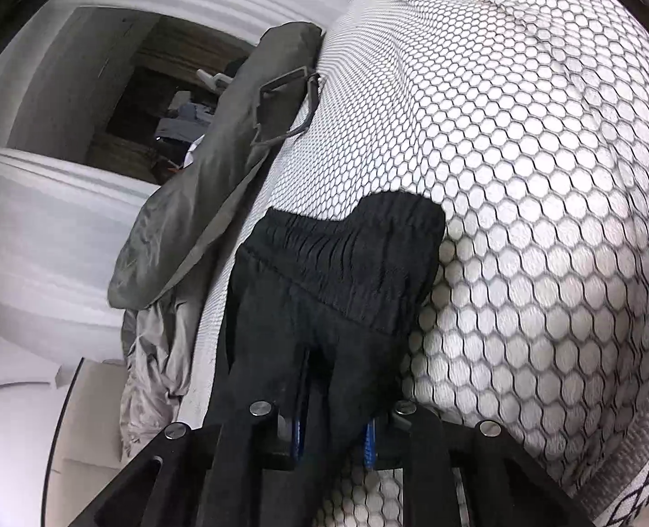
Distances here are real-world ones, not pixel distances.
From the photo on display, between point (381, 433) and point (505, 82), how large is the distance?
0.544 feet

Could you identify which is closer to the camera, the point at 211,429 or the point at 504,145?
the point at 211,429

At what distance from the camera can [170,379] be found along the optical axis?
696mm

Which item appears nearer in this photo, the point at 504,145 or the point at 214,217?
the point at 504,145

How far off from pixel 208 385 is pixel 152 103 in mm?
3636

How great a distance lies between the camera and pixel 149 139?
2.73m

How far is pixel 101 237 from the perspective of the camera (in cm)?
136.4

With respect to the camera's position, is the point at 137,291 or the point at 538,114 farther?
the point at 137,291

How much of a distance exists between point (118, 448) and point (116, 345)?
0.83m

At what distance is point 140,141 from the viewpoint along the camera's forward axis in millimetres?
2697

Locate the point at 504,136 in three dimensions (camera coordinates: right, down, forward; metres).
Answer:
(0.079, -0.058, 0.098)

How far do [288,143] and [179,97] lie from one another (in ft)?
11.20

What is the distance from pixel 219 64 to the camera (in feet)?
8.65

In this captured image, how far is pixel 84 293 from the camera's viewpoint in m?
1.44

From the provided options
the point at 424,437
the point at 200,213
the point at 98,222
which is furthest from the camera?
the point at 98,222

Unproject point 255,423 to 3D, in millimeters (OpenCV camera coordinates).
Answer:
(-20, 46, 70)

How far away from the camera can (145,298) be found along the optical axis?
0.62 metres

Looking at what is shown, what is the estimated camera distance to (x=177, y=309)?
69.1cm

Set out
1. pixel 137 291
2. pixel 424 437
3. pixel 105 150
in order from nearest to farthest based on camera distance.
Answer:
pixel 424 437 → pixel 137 291 → pixel 105 150

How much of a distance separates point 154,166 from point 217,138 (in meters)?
3.09

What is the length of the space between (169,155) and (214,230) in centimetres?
295.7

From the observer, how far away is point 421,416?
0.07 m

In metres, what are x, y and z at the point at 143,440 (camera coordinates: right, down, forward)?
(-0.703, 0.664, 0.756)
